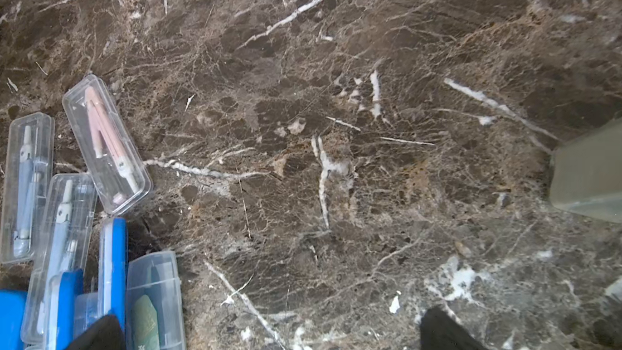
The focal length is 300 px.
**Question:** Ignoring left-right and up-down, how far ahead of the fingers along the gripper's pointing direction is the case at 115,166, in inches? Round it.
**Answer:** 7

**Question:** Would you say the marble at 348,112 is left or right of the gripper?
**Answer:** right

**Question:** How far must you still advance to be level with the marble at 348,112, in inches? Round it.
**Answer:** 7

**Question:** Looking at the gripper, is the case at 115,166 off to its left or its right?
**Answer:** left

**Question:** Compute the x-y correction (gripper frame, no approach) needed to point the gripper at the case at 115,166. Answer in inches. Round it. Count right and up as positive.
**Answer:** -6, -2

